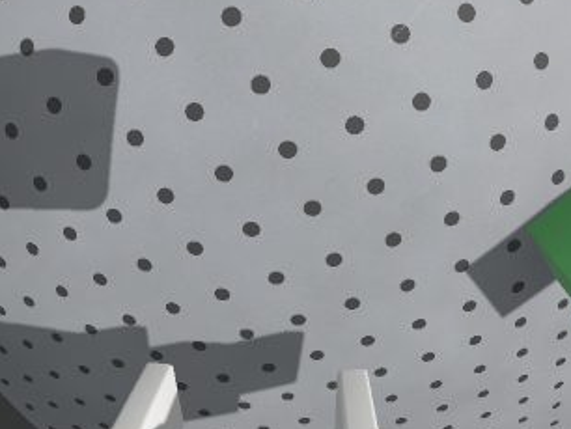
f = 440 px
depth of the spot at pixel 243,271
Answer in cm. 12.5 cm from the camera.
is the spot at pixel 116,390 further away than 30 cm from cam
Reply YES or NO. NO.
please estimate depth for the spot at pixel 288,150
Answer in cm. Roughly 10.7 cm from the viewpoint.
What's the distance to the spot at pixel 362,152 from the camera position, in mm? Maybe 107 mm.
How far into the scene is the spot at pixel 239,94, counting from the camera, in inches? Roughly 4.0 in from the viewpoint.
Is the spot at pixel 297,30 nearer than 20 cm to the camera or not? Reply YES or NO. YES.
